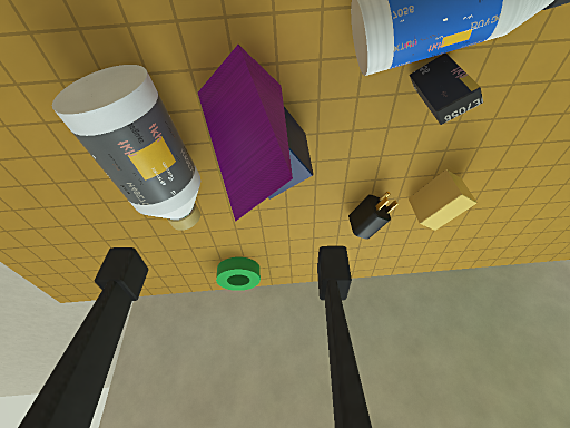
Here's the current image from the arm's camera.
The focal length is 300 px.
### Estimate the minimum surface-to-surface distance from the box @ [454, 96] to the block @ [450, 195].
10.9 centimeters.

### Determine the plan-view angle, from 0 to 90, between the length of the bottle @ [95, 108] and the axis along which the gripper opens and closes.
82 deg.

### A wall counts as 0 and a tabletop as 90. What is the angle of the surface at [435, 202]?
0 deg.

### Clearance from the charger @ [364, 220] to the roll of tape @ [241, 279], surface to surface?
14.8 centimeters.

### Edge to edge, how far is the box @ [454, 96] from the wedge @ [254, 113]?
9.9 centimeters.

